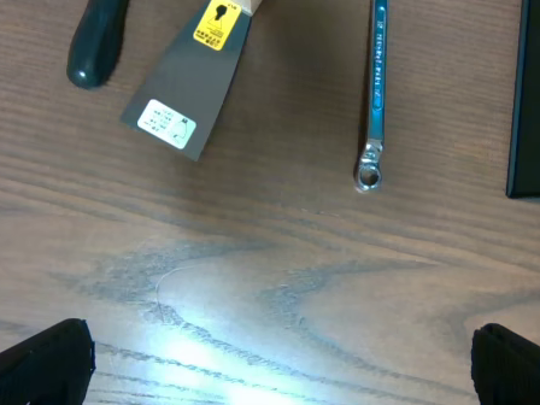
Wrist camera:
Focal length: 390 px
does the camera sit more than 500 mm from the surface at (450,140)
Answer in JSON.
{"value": false}
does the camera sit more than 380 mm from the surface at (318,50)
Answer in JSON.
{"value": false}
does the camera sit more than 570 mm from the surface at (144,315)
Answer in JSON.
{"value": false}
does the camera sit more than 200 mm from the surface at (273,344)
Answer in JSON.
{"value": true}
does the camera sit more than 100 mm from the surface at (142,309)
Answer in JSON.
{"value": true}
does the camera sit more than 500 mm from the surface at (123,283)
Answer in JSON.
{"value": false}
